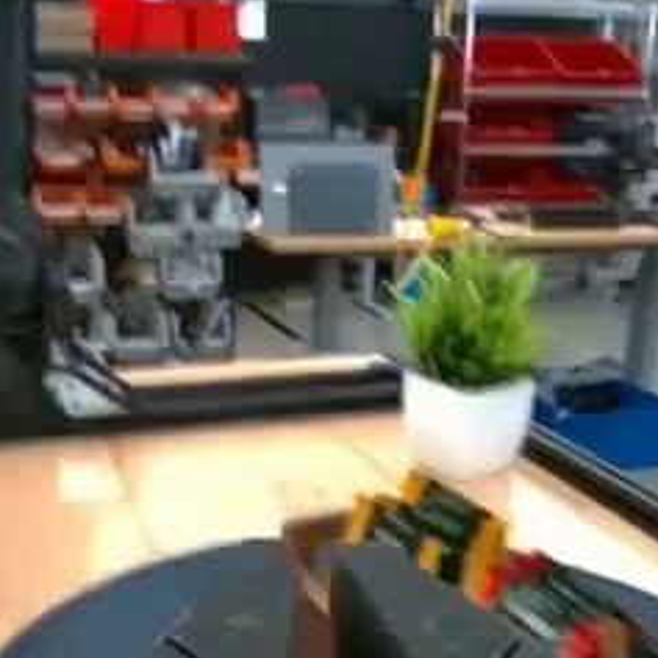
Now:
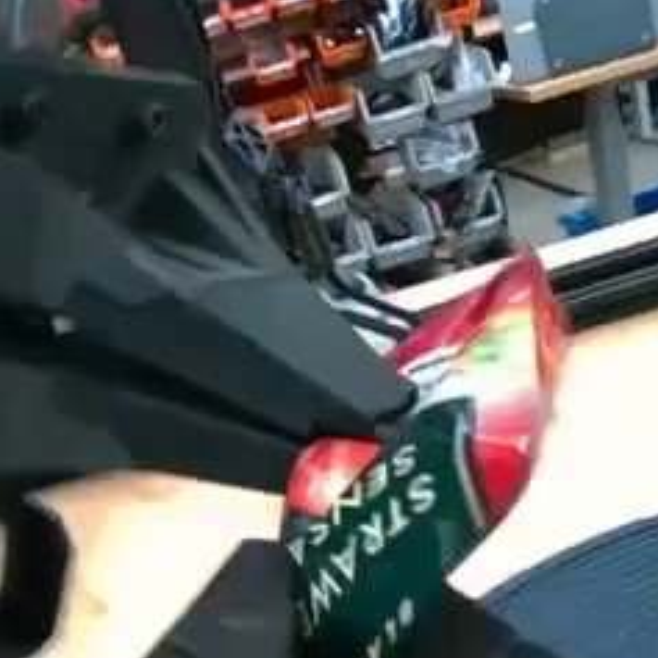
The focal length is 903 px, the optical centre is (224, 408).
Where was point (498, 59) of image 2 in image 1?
[252, 207]
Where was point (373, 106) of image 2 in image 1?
[140, 218]
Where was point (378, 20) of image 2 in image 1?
[160, 146]
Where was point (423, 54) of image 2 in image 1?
[191, 185]
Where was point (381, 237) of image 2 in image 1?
[122, 331]
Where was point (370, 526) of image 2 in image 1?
moved
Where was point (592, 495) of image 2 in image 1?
[219, 524]
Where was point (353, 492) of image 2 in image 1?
moved
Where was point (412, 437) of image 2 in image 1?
moved
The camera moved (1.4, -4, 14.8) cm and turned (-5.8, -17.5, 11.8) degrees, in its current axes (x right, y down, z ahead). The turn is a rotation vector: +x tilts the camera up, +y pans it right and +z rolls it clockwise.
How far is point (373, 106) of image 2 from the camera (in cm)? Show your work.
Match in image 1: (140, 218)
Lens distortion: small
Corrected for the turn = (140, 218) rotated by (5.8, 17.5, -11.8) degrees = (370, 110)
Shift in y = 110 - 106 = 4 px, too small to triangulate
Depth: about 197.1 cm
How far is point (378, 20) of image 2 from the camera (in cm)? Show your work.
Match in image 1: (160, 146)
Lens distortion: small
Corrected for the turn = (160, 146) rotated by (5.8, 17.5, -11.8) degrees = (375, 29)
Shift in y = 29 - 20 = 9 px, too small to triangulate
Depth: about 190.6 cm
